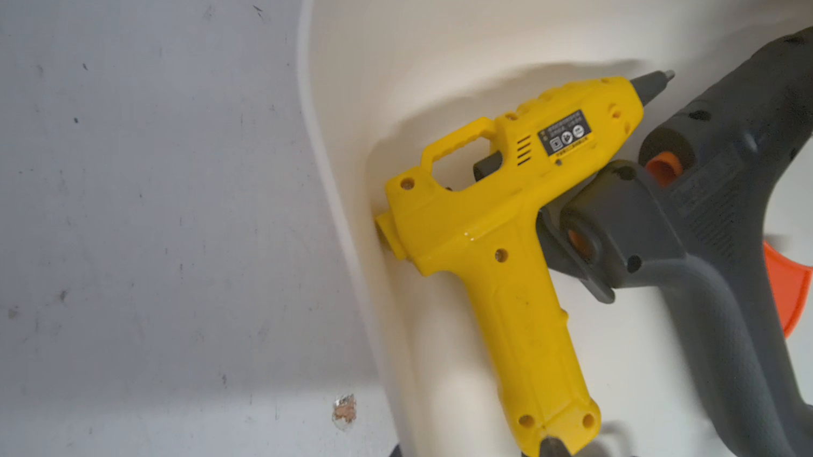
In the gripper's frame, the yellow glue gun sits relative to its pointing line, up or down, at 28 mm up.
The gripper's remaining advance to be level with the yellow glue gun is 52 mm.
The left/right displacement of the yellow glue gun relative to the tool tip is 8 mm right.
